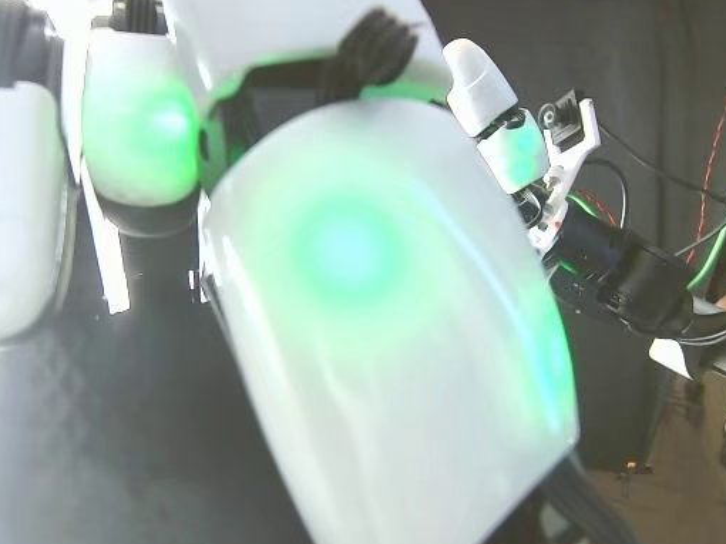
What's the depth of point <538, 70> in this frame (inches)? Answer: 32.3 in
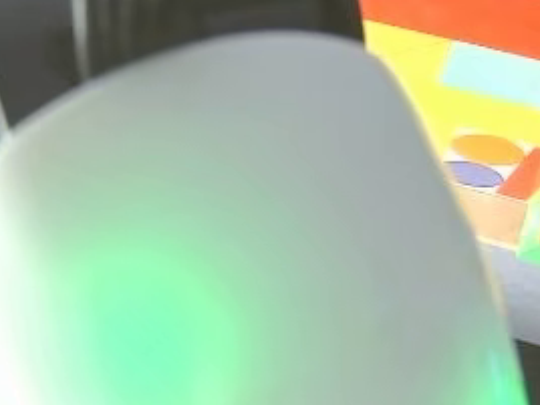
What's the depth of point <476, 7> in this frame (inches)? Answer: 7.3 in
